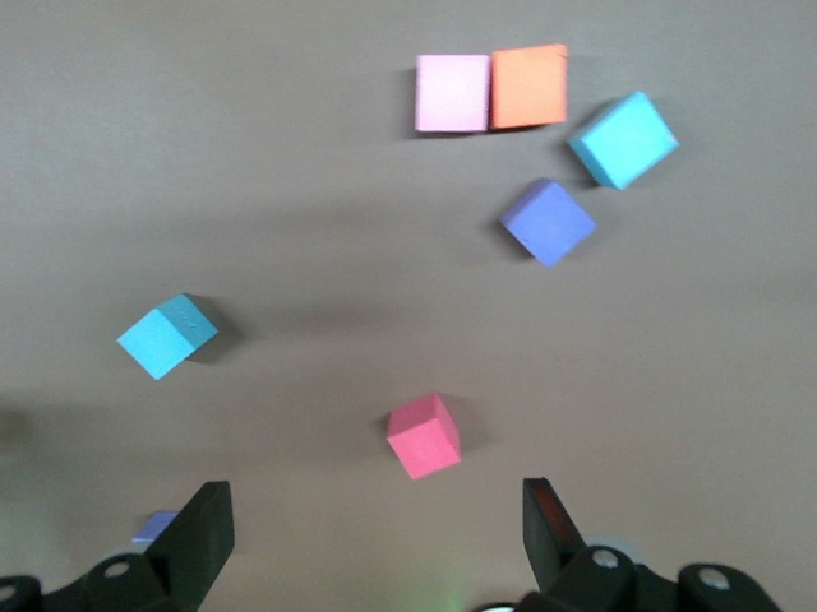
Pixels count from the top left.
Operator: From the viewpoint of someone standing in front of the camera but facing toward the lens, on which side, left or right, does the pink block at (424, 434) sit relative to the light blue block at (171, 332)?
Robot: Left.
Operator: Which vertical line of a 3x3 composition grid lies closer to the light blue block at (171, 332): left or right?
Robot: Left.
